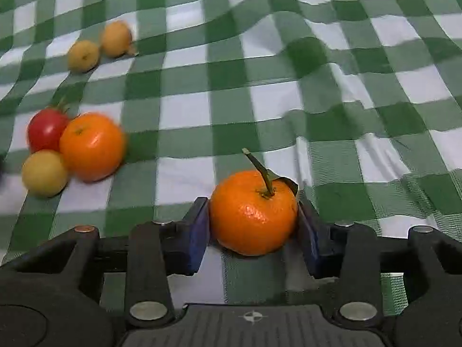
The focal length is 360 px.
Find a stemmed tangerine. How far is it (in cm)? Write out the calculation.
Location: (254, 217)
Edge pixels: (214, 189), (292, 233)
Apparent size = √((292 - 214)² + (233 - 189)²) = 90 px
Actual size ≈ 3.4 cm
Depth = focal length × actual size / apparent size = 360 × 3.4 / 90 = 13.6 cm
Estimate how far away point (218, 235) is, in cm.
13.5
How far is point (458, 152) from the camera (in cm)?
18.1
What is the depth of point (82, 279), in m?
0.067
